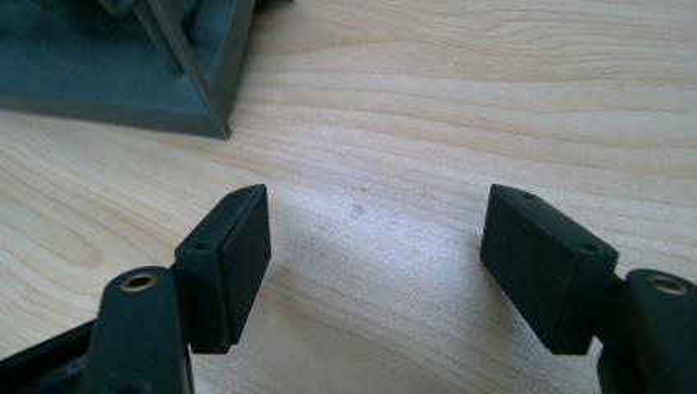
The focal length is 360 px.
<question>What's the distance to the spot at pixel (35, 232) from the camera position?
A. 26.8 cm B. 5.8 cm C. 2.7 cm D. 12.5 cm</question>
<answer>D</answer>
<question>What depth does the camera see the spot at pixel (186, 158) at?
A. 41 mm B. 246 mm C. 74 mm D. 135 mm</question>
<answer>D</answer>
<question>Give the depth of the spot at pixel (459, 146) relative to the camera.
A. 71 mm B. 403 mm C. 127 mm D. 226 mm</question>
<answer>C</answer>
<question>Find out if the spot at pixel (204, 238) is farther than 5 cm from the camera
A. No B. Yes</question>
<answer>B</answer>
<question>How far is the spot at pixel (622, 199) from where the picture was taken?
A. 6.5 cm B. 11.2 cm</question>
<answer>B</answer>
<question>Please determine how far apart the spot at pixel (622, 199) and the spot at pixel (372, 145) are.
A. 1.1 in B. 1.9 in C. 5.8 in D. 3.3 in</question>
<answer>D</answer>
